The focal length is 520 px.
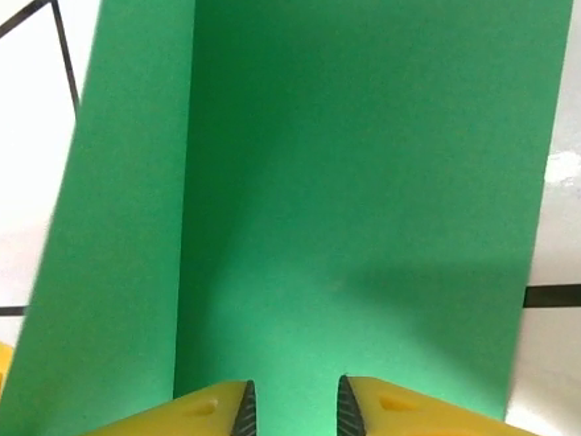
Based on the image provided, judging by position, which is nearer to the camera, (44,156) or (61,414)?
(61,414)

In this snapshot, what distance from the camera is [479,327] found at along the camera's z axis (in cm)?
9.9

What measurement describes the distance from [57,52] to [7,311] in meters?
0.113

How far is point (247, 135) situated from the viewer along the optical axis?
0.122 m

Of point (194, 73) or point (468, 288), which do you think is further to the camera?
point (194, 73)

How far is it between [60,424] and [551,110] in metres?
0.091

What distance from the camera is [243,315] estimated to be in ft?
0.433

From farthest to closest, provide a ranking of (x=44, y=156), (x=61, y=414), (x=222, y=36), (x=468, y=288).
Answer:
1. (x=44, y=156)
2. (x=222, y=36)
3. (x=468, y=288)
4. (x=61, y=414)

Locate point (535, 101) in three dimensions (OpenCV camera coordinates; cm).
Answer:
(4.1, -1.9, 8.7)

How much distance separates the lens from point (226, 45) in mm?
121

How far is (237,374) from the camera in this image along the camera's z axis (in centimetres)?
13.7

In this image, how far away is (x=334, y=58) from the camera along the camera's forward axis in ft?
0.349

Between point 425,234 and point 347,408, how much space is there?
0.119 ft

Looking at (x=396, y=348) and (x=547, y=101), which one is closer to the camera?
(x=547, y=101)

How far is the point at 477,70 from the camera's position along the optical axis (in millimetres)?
91

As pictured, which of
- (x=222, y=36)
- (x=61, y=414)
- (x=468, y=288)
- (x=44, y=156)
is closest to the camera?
(x=61, y=414)

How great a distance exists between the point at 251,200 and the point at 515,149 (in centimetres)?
6.0

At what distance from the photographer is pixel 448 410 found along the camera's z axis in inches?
2.99

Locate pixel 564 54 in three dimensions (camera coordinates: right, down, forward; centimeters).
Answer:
(4.4, -2.6, 8.3)

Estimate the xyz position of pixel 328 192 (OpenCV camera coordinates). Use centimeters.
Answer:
(0.8, -0.6, 11.3)

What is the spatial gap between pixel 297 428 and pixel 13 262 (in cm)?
13.7

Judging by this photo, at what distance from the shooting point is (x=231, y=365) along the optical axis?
0.451 feet
